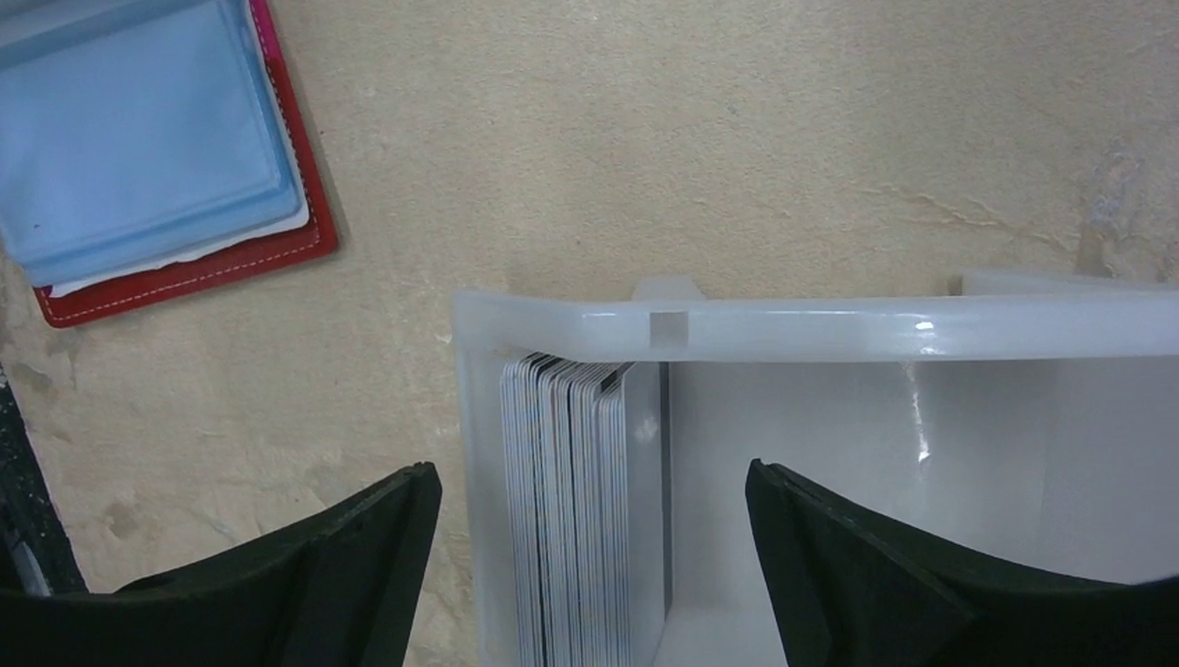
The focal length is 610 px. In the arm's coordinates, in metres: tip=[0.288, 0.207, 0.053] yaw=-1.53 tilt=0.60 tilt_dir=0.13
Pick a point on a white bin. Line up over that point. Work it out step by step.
White bin: at (972, 409)
Going straight down, the gripper lands at: (593, 448)
Offset right in the picture ≈ 0.113 m
Offset up in the picture ≈ -0.002 m
Picture right, in the arm's axes = (cos(yaw), sin(yaw)) = (cos(-1.53), sin(-1.53)) = (0.041, -0.999)
Picture up, in the arm's axes = (-sin(yaw), cos(yaw)) = (0.999, 0.041)
Move = offset right × picture right + offset up × picture up = 0.113 × (0.041, -0.999) + (-0.002) × (0.999, 0.041) = (0.003, -0.113) m
New position = tip + move = (0.288, 0.207) + (0.003, -0.113) = (0.291, 0.094) m
Length of the move = √(0.003² + (-0.113)²) = 0.113 m
Lined up to begin with (within 0.02 m)? 0.113 ≥ 0.02, so no
